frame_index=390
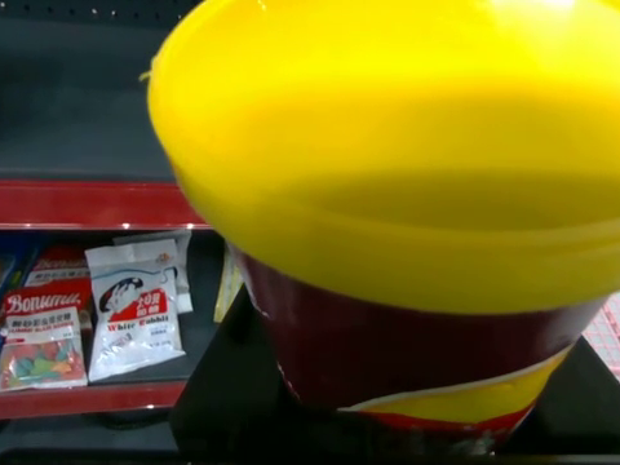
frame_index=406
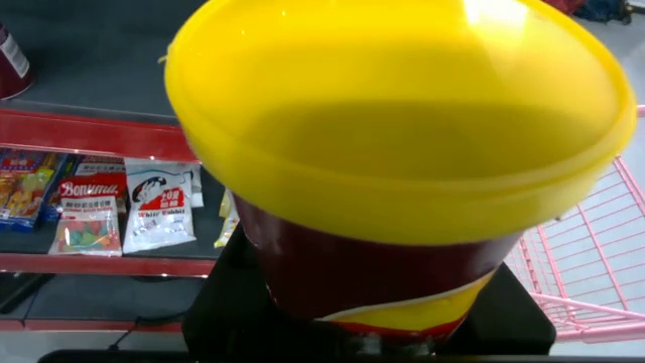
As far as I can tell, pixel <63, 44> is 37.5 cm from the camera.
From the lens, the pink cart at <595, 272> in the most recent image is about 89.9 cm away.
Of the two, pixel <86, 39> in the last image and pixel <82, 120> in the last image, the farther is pixel <86, 39> in the last image.
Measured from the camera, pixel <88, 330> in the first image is 72.4 cm away.
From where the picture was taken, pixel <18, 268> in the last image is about 65.8 cm away.
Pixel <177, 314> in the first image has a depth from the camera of 75.0 cm.
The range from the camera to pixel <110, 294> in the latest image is 96.2 cm.
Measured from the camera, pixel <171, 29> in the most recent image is 42.2 cm away.
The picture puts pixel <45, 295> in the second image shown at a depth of 93.9 cm.
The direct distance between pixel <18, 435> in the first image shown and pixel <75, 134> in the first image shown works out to 85.5 cm.
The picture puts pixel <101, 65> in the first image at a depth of 49.2 cm.
